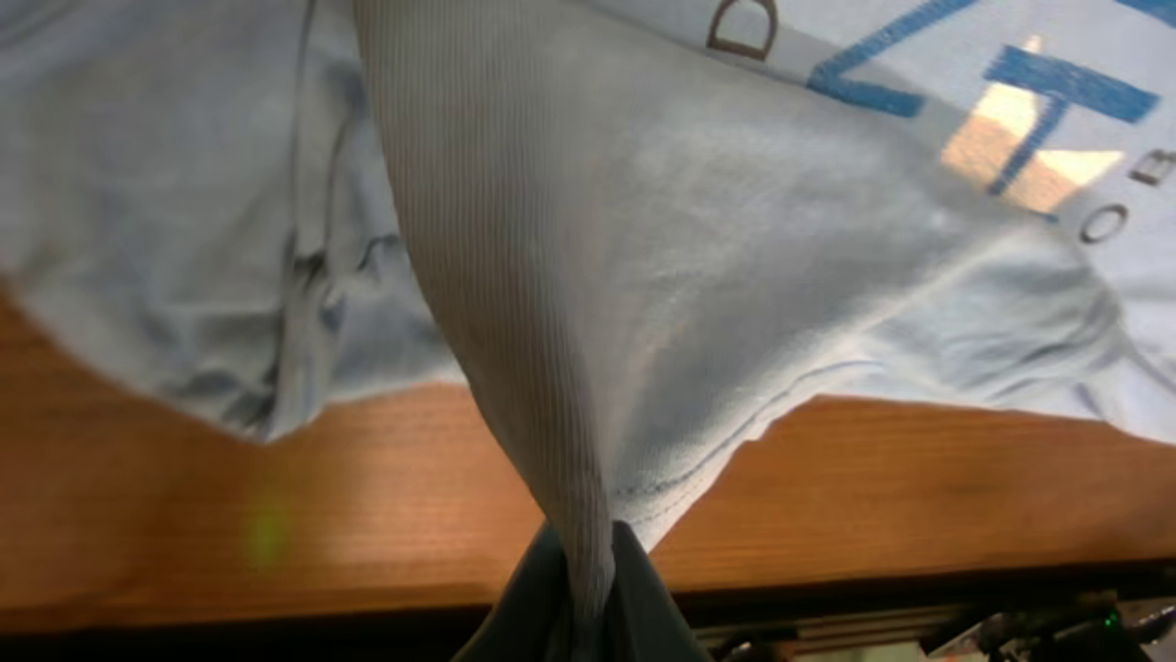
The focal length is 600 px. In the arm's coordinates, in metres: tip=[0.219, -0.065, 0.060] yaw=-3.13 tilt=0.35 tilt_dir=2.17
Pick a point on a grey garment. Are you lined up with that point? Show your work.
Grey garment: pixel (206, 260)
Spot straight below the gripper: (530, 280)
Gap right in the picture ≈ -0.067 m
Gap up in the picture ≈ 0.016 m
Picture right, in the arm's axes = (cos(yaw), sin(yaw)) = (cos(-3.13), sin(-3.13)) = (-1.000, -0.012)
Picture up, in the arm's axes = (-sin(yaw), cos(yaw)) = (0.012, -1.000)
Move = gap right · picture right + gap up · picture up = -0.067 · (-1.000, -0.012) + 0.016 · (0.012, -1.000) = (0.067, -0.015) m
Goal = tip + move = (0.219, -0.065) + (0.067, -0.015) = (0.286, -0.080) m
Distance to move = √(0.067² + (-0.015)²) = 0.069 m
Lined up (within 0.02 m)? 0.069 ≥ 0.02, so no
